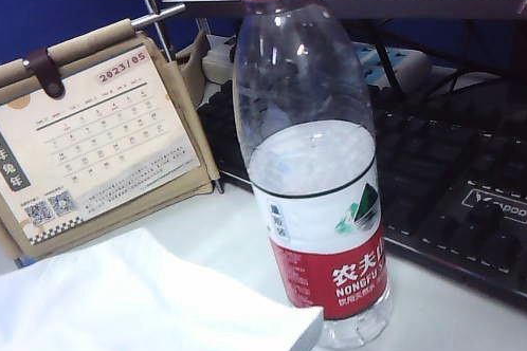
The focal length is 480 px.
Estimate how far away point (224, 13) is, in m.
0.404
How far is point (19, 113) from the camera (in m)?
0.391
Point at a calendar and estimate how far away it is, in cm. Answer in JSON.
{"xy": [77, 149], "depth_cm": 40.7}
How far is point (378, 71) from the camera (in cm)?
47.7
